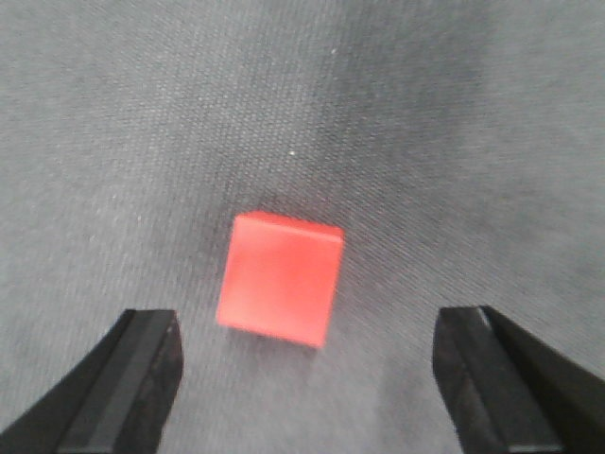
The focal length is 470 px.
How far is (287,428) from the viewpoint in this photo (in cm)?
18.0

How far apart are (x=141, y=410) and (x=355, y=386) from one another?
110 millimetres

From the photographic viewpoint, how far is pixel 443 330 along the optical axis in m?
0.104

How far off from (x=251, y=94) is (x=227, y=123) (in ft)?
0.047

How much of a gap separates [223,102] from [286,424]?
0.125m

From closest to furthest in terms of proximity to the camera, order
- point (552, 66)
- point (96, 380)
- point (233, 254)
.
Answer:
point (96, 380) < point (233, 254) < point (552, 66)

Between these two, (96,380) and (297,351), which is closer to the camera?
(96,380)

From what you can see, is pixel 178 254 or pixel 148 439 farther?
pixel 178 254

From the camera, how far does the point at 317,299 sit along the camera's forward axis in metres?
0.142

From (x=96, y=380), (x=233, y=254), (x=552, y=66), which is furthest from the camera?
(x=552, y=66)

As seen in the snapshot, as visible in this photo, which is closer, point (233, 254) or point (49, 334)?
point (233, 254)

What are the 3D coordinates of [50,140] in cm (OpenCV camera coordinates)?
(-9.6, -2.7, 17.9)

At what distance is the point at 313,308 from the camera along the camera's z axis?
0.142 m

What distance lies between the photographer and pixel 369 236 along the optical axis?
17.5 centimetres

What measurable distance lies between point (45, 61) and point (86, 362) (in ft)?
0.439

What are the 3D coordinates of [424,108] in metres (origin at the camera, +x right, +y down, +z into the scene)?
(0.045, -0.038, 0.172)

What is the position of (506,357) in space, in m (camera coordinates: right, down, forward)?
(0.040, 0.028, 0.091)

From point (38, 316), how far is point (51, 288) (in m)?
0.012

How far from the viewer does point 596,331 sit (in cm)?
17.3

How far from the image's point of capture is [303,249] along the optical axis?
14.2 cm

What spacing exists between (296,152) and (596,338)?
130 millimetres

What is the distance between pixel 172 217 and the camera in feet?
0.585

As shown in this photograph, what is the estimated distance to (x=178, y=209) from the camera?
7.01 inches
